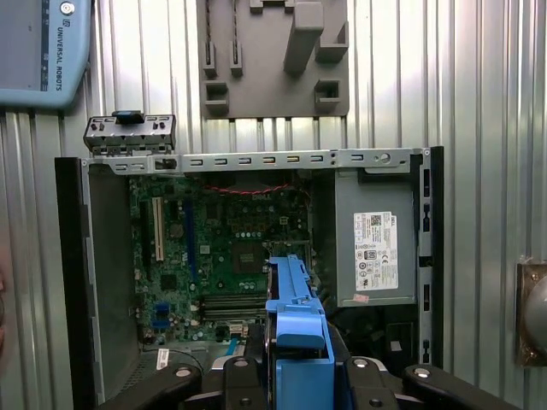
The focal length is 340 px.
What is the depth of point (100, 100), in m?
0.47
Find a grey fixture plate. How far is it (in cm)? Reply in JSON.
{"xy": [273, 55], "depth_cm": 46.4}
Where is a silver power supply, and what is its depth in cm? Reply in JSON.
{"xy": [376, 248], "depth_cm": 33.3}
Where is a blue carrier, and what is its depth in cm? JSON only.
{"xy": [295, 334], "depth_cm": 12.0}
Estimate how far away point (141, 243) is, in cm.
46.4
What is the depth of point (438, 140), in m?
0.49
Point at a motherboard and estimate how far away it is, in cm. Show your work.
Pixel: (223, 248)
Endpoints: (133, 260), (310, 255)
Apparent size = √((310 − 133)² + (260 − 255)²) = 177 px
Real size ≈ 24.4 cm
Depth = focal length × real size / apparent size = 340 × 24.4 / 177 = 46.9 cm
